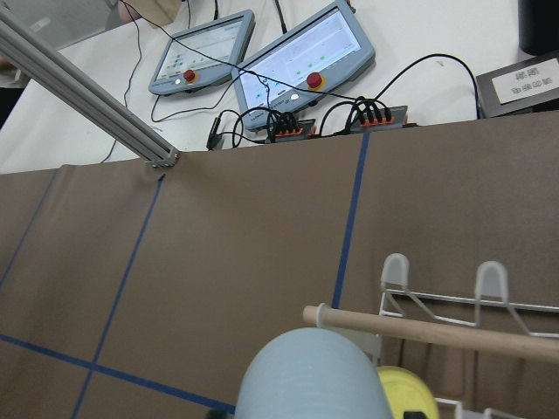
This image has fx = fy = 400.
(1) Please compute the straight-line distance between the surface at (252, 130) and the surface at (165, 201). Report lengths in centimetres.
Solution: 24.1 centimetres
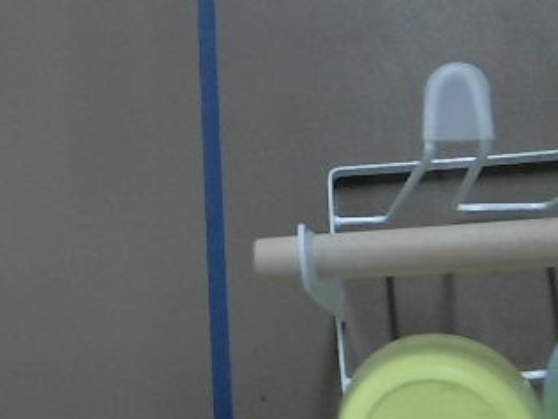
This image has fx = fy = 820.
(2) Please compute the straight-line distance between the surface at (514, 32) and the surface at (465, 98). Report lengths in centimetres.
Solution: 18.6 centimetres
